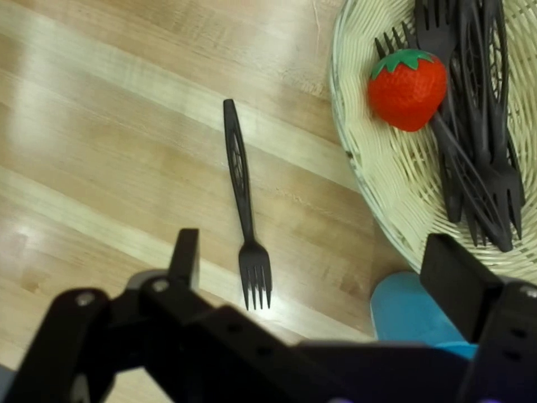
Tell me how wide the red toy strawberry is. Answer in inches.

1.8

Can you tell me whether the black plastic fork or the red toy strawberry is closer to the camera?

red toy strawberry

